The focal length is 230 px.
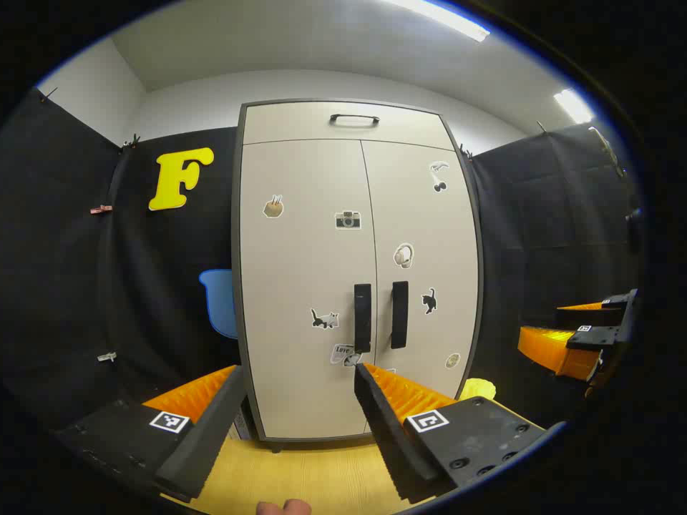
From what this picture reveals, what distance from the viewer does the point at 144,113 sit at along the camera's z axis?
24.41 inches

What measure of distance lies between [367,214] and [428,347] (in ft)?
1.137

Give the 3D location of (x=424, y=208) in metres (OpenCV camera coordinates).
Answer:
(0.177, -0.117, 0.461)

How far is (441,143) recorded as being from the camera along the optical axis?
1.598 feet

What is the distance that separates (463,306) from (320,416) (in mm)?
435

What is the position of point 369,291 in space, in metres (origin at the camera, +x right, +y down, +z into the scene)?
(0.047, 0.067, 0.397)

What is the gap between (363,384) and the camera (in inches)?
4.92

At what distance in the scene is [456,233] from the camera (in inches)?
18.40

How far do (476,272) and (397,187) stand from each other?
282 mm

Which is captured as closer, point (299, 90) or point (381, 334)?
point (381, 334)

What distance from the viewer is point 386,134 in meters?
0.465

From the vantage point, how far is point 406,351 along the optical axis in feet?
1.437

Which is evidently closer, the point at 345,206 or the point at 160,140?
the point at 345,206

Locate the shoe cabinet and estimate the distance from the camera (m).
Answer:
(343, 285), 0.428 m

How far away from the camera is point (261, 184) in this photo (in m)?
0.409

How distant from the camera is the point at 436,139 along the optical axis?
486 mm

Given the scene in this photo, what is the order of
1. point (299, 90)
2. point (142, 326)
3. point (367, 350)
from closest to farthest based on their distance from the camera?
point (367, 350), point (142, 326), point (299, 90)

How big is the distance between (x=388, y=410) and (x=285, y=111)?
0.604 metres
